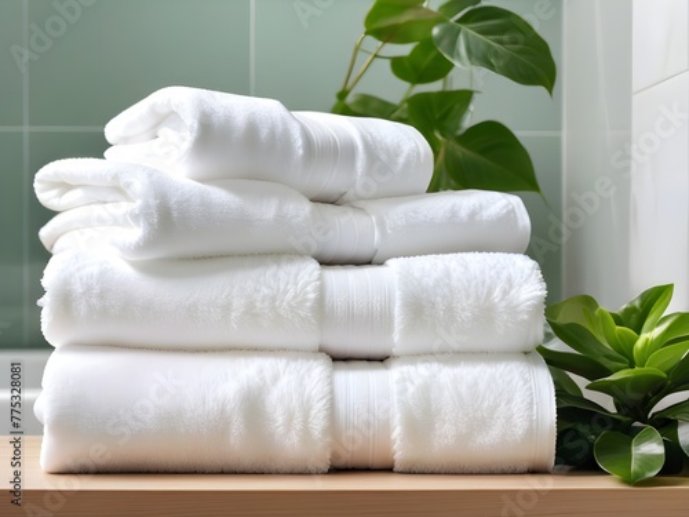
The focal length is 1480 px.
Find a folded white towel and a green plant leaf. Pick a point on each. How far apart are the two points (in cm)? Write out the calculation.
Folded white towel: pixel (295, 412), depth ≈ 92.7 cm
Green plant leaf: pixel (498, 46), depth ≈ 130.5 cm
Gap in the image plane ≈ 32.9 cm
Depth gap = 130.5 - 92.7 = 37.8 cm
Total distance = sqrt(gap in the image plane^2 + depth gap^2) = sqrt(32.9^2 + 37.8^2) = 50.1 cm
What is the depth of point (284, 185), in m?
0.997
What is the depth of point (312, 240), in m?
0.983
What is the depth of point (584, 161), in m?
1.509
